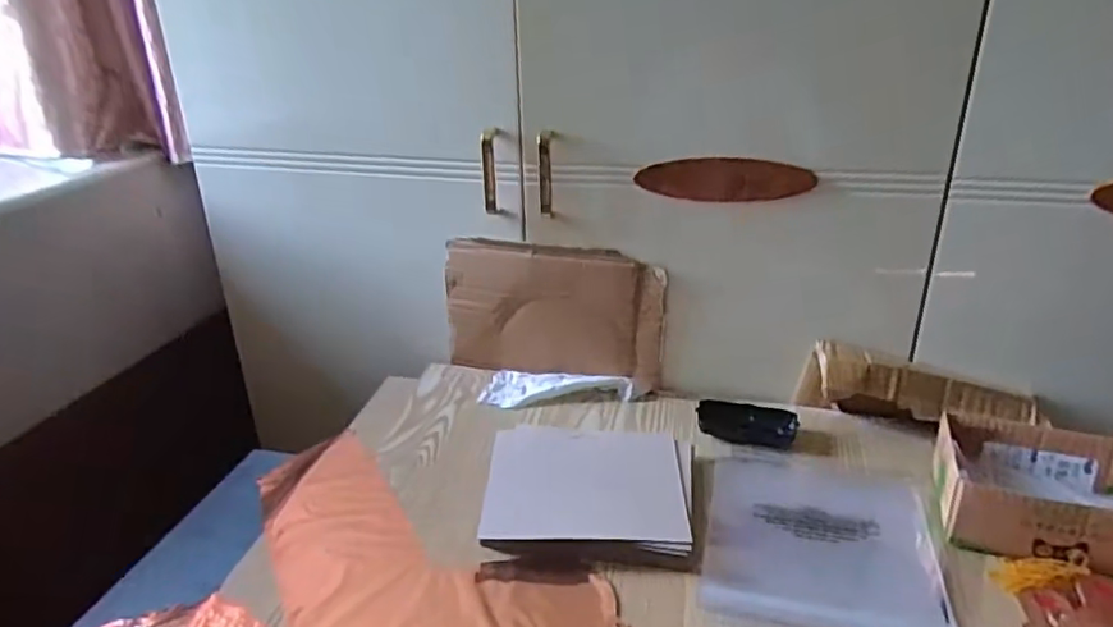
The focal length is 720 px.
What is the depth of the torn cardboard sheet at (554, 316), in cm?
88.7
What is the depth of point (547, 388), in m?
0.879
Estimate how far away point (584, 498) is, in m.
0.694
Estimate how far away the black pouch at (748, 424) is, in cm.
81.1
